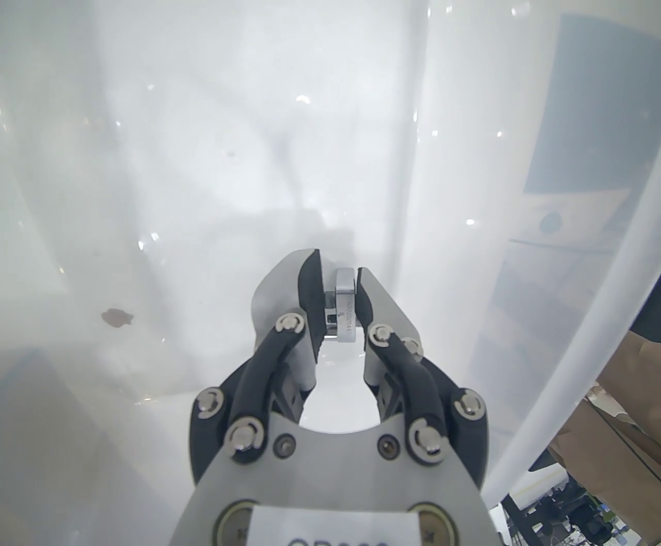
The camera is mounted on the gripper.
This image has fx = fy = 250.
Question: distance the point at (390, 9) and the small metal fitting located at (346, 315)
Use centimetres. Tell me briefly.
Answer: 13.5 centimeters

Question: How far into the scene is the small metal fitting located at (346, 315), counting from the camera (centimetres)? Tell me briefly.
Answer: Estimated at 12.5 centimeters.

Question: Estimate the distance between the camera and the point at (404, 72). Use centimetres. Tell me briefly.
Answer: The depth is 10.7 centimeters.

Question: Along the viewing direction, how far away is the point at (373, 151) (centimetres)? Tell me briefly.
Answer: The camera is 12.0 centimeters from the point at (373, 151).

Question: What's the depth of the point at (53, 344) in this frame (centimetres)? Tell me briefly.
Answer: Approximately 11.8 centimeters.

